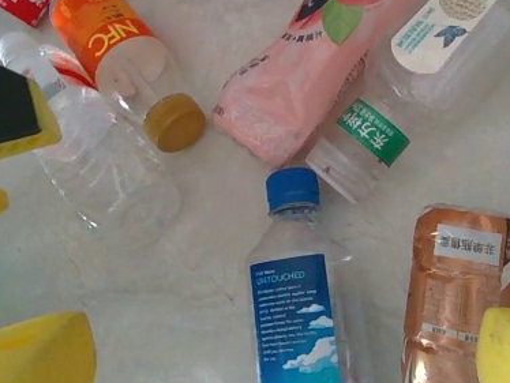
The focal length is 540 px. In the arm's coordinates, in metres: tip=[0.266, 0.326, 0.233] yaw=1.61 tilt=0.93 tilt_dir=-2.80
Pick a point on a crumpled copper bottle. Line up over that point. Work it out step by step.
Crumpled copper bottle: pixel (467, 311)
Where the gripper would land: (425, 355)
Offset right in the image ~ 0.020 m
Offset up in the image ~ 0.017 m
Image right, in the arm's axes = (cos(yaw), sin(yaw)) = (cos(1.61), sin(1.61)) = (-0.039, 0.999)
Image up, in the arm's axes = (-sin(yaw), cos(yaw)) = (-0.999, -0.039)
Move = offset right * image right + offset up * image up = 0.020 * (-0.039, 0.999) + 0.017 * (-0.999, -0.039) = (-0.018, 0.019) m
Target = tip + move = (0.266, 0.326) + (-0.018, 0.019) = (0.248, 0.345) m
Length of the move = sqrt((-0.018)**2 + 0.019**2) = 0.026 m
Lined up before the move (within 0.02 m)? 0.026 >= 0.02, so no
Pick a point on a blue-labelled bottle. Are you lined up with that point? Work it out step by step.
Blue-labelled bottle: pixel (296, 340)
Where the gripper would land: (425, 355)
Offset right in the image ~ -0.059 m
Offset up in the image ~ 0.008 m
Image right, in the arm's axes = (cos(yaw), sin(yaw)) = (cos(1.61), sin(1.61)) = (-0.039, 0.999)
Image up, in the arm's axes = (-sin(yaw), cos(yaw)) = (-0.999, -0.039)
Move = offset right * image right + offset up * image up = -0.059 * (-0.039, 0.999) + 0.008 * (-0.999, -0.039) = (-0.006, -0.059) m
Target = tip + move = (0.266, 0.326) + (-0.006, -0.059) = (0.260, 0.267) m
Length of the move = sqrt((-0.006)**2 + (-0.059)**2) = 0.059 m
Lined up (within 0.02 m)? 0.059 >= 0.02, so no
